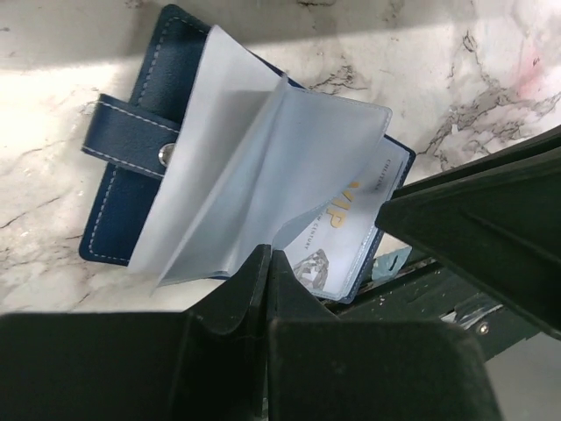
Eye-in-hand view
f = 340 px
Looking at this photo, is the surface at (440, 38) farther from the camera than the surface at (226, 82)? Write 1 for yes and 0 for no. 1
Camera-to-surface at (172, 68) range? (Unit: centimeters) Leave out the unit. 13.1
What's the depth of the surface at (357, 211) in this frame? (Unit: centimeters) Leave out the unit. 18.5
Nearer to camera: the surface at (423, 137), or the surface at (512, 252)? surface at (512, 252)
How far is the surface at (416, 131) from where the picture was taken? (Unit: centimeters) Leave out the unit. 20.8
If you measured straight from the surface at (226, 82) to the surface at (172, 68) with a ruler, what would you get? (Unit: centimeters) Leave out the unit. 2.7
